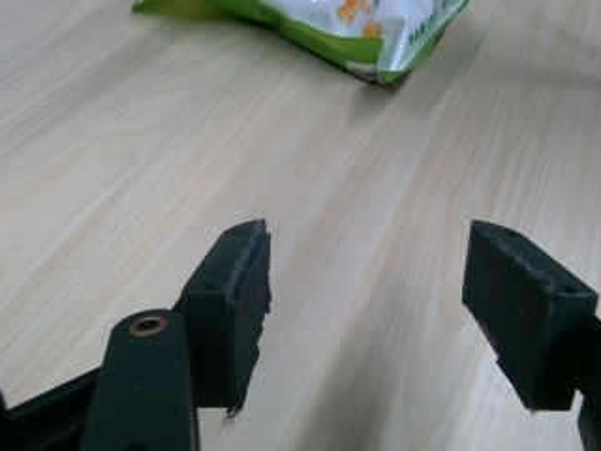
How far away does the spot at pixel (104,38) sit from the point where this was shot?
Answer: 269 mm
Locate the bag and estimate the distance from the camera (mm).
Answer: (367,29), 208 mm
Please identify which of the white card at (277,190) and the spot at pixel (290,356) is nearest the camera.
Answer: Not in frame
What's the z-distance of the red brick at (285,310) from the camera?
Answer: Not in frame
